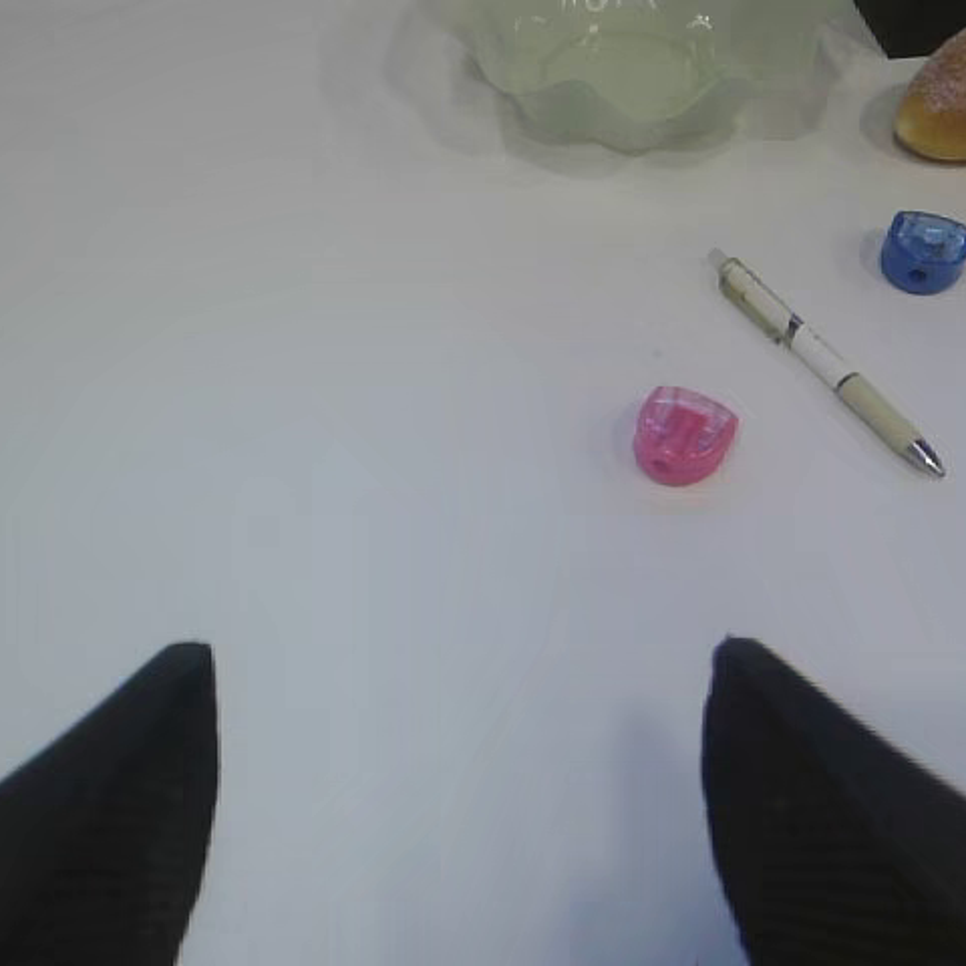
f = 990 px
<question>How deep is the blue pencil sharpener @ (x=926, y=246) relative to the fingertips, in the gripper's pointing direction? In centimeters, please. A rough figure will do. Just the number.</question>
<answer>36</answer>
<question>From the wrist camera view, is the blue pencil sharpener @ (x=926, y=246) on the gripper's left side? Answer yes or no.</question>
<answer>No.</answer>
